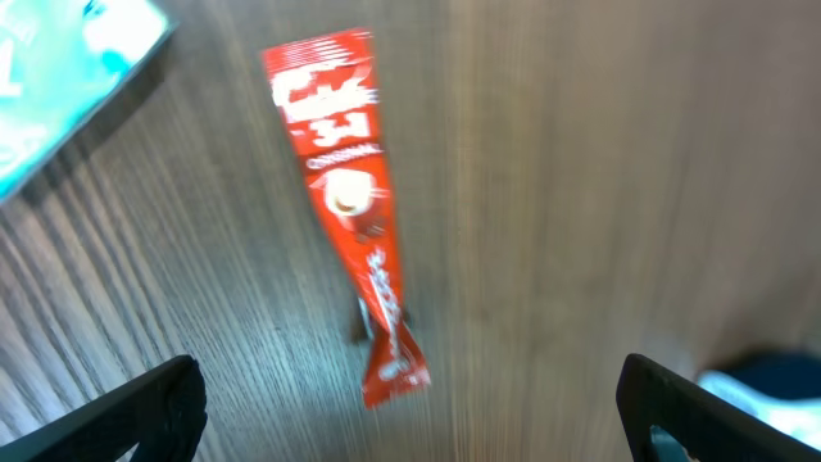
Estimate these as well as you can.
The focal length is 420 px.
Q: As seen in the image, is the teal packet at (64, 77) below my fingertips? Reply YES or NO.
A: NO.
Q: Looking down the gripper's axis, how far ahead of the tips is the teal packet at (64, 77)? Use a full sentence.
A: The approach depth from the fingertips to the teal packet at (64, 77) is about 1.3 in.
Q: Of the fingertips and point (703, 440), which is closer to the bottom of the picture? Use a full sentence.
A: Point (703, 440) is closer to the bottom edge than the fingertips.
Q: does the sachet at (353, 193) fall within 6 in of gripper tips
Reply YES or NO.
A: YES
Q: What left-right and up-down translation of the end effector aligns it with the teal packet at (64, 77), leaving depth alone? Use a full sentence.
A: Before approaching the teal packet at (64, 77), the arm must first move 3.2 in left and 2.4 in up.
